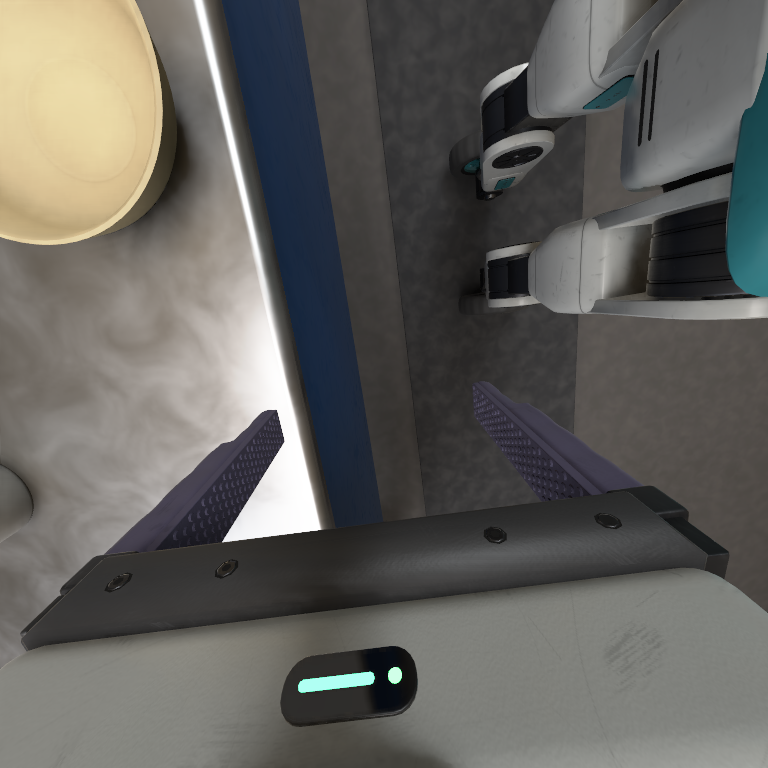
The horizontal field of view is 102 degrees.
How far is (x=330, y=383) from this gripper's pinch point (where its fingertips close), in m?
0.24

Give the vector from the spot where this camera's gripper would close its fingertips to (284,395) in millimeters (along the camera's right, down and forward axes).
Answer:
(-75, -10, 40)

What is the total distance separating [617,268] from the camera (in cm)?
38.4

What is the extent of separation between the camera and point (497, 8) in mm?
834

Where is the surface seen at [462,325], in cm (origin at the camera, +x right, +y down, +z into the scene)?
(27.0, -20.1, 106.7)

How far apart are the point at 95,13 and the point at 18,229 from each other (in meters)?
0.12

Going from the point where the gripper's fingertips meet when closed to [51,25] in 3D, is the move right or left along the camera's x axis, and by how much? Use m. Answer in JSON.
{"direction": "left", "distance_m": 0.180}

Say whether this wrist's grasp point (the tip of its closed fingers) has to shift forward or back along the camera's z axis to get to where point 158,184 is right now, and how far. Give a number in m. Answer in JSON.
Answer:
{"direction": "back", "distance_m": 0.033}

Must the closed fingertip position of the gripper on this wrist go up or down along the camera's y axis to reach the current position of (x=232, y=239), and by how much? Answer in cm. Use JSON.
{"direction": "up", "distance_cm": 12.0}

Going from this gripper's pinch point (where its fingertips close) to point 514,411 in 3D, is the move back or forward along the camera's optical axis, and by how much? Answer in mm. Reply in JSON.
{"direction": "back", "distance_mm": 58}

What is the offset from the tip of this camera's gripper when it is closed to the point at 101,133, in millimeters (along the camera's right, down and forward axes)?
(-169, -173, -16)

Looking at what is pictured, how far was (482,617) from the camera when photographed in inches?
1.96

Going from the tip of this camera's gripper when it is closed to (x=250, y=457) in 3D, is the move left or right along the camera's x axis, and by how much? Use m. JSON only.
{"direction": "left", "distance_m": 0.063}

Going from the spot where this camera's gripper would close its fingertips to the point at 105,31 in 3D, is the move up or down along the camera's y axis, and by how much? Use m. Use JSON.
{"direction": "up", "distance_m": 0.214}

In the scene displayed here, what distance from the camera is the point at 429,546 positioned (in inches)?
2.59

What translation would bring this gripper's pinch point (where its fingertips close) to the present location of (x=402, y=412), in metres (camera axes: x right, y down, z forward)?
(0.074, 0.088, 0.958)

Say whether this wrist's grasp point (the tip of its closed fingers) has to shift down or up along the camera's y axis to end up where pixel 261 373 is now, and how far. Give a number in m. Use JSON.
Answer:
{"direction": "up", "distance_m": 0.027}

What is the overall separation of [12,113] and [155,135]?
117 millimetres

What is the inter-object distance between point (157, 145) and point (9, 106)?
119 mm

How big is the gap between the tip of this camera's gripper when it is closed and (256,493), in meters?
0.15
